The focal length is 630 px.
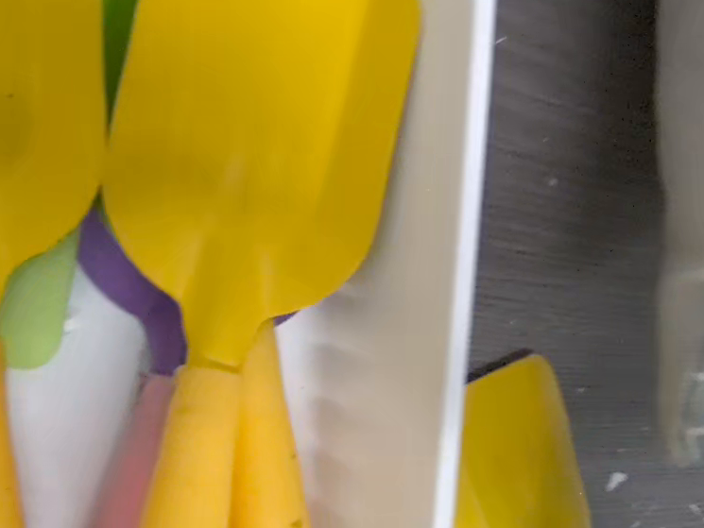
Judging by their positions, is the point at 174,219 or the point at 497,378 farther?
the point at 497,378

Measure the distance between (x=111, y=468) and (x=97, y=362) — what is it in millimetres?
27

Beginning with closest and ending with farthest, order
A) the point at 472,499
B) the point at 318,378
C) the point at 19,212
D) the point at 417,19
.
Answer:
the point at 19,212 < the point at 417,19 < the point at 318,378 < the point at 472,499

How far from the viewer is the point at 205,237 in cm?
15.0

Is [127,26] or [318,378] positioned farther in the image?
[318,378]

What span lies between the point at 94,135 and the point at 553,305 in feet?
0.596

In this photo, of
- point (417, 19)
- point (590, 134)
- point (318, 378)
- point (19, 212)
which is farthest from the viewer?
point (590, 134)

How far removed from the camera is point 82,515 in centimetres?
16.7

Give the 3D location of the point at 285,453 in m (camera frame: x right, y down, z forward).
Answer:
(-0.018, 0.047, 0.163)

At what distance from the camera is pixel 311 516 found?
189 mm

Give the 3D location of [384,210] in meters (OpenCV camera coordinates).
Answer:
(0.008, -0.013, 0.170)

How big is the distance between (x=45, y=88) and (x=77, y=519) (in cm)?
10.6

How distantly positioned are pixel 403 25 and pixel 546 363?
0.472ft

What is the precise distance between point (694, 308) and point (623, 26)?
12.7 centimetres

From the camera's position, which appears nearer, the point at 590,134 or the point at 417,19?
the point at 417,19

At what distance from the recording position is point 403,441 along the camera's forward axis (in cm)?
15.9

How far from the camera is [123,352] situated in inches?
6.72

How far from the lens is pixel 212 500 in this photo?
141 mm

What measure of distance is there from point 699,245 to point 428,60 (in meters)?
0.094

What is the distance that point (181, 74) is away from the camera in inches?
5.68

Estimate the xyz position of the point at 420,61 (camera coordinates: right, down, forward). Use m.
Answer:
(0.017, -0.046, 0.160)

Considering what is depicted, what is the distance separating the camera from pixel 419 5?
15.9 cm

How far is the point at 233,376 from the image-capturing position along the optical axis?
152mm
